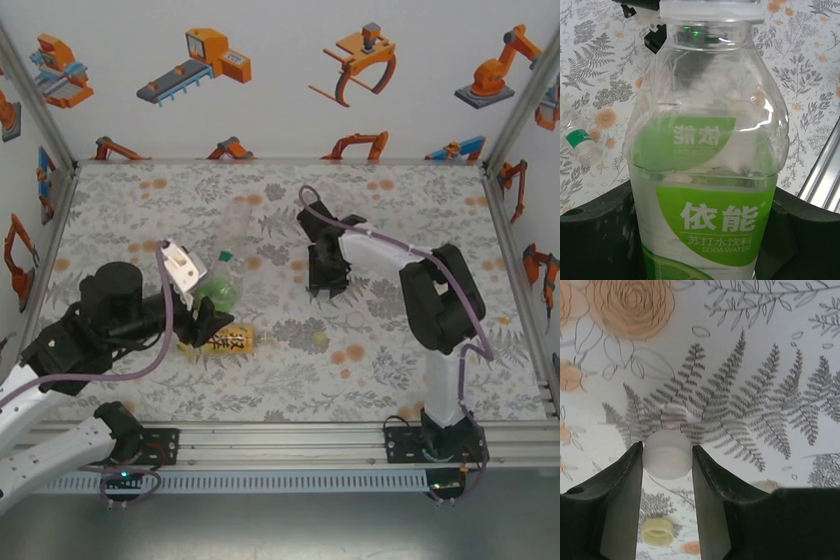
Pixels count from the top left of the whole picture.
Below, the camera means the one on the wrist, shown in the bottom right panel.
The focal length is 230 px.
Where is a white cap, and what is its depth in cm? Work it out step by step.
Position in the image: (667, 455)
Edges: (667, 430), (667, 479)
Size in pixels = 479 − 430 = 49 px
Actual size ≈ 3.1 cm
Distance from the camera = focal length × actual size ÷ size in pixels = 230 × 3.1 ÷ 49 = 14.6 cm
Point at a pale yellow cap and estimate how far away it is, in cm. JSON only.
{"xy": [656, 531], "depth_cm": 21.4}
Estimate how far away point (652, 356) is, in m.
0.119
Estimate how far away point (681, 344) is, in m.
0.115
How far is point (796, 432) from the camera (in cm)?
14.4
